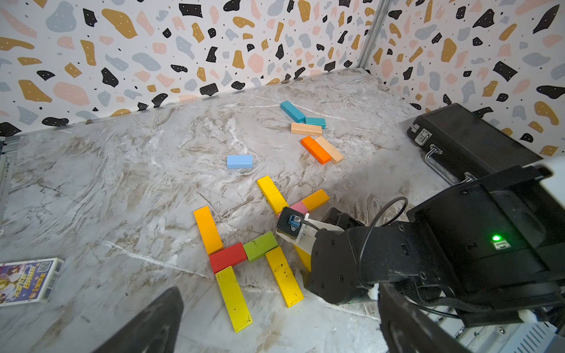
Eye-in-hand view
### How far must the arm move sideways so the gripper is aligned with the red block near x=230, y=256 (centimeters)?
8.5cm left to line up with the red block near x=230, y=256.

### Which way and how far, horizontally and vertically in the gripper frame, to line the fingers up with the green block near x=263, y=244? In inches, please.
In the end effector's frame, pointing the fingers straight at the green block near x=263, y=244 calls for a shift of 1.1in left and 6.7in down.

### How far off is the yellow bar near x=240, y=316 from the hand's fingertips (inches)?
My estimate: 10.1in.

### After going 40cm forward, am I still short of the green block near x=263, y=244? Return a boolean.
False

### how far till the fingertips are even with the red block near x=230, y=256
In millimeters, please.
The red block near x=230, y=256 is 194mm ahead.

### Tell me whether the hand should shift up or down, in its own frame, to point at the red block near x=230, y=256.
For pointing at the red block near x=230, y=256, the required vertical shift in the tool frame is down.

